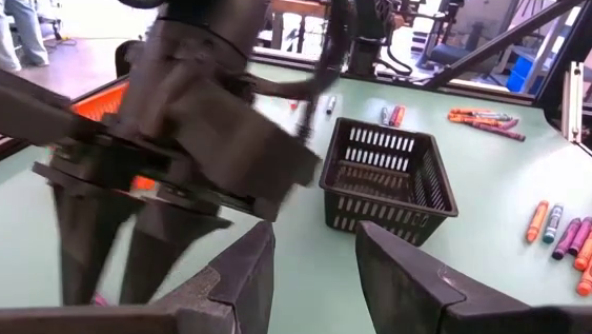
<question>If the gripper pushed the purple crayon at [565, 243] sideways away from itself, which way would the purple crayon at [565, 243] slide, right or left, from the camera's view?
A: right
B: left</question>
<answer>A</answer>
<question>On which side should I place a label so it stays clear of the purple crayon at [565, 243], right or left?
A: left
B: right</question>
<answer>A</answer>
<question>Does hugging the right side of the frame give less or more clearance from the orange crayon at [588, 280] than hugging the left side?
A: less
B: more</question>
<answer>A</answer>
